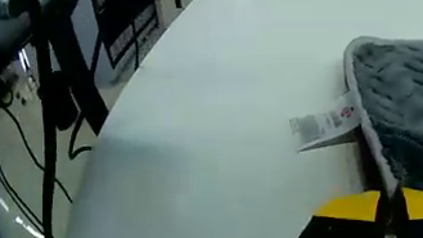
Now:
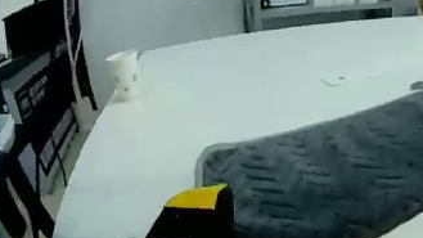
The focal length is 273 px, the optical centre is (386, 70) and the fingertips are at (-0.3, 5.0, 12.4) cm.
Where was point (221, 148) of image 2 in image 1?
[373, 42]
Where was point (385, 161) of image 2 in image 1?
out of view
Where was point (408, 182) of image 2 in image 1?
out of view
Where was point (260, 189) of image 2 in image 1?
out of view
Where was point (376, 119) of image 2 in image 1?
out of view
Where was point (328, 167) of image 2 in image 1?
out of view
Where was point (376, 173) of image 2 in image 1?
out of view
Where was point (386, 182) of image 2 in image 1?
out of view
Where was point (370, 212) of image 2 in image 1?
out of view
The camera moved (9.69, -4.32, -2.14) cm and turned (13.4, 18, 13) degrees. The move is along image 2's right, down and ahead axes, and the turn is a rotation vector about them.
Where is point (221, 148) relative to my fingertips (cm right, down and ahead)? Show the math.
Same point in image 1: (373, 42)
Lens distortion: too large to triangulate
Depth ≈ 25.0 cm
Right of the camera ≈ -18.1 cm
Down from the camera ≈ 8.5 cm
From the fingertips = (right, down, depth) - fingertips = (-18.1, 8.5, 25.0) - (-0.3, 5.0, 12.4) = (-17.8, 3.5, 12.6) cm
Would the fingertips close on that exact spot? no
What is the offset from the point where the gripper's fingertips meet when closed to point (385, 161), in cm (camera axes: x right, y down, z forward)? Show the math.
Same point in image 1: out of view, so can't triangulate
Depth ≈ 26.3 cm
Right of the camera ≈ -0.2 cm
Down from the camera ≈ 9.1 cm
From the fingertips = (right, down, depth) - fingertips = (-0.2, 9.1, 26.3) - (-0.3, 5.0, 12.4) = (0.1, 4.1, 13.9) cm
Would the fingertips close on that exact spot? no
